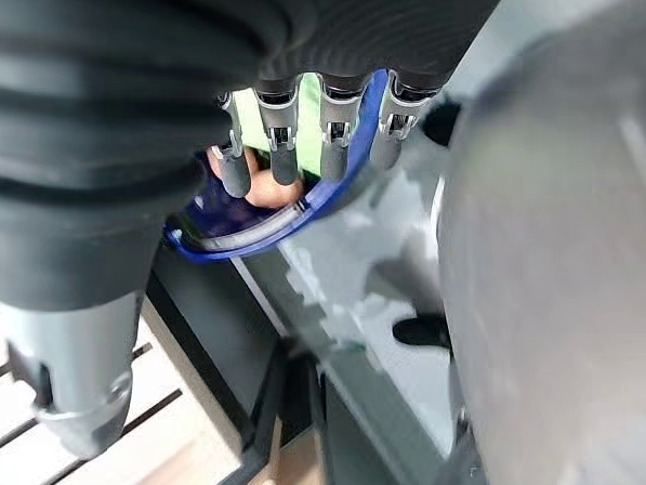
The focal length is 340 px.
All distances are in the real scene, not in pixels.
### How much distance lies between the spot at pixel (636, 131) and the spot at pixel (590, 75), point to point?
0.045 m

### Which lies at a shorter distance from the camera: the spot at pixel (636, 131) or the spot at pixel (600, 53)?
the spot at pixel (636, 131)

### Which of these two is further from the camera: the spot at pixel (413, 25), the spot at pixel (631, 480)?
the spot at pixel (631, 480)

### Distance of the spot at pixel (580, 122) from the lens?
0.164 m

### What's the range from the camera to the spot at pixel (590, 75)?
0.170 m

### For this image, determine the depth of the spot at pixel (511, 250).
0.170 m

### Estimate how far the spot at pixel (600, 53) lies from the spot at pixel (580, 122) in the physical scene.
0.038 m

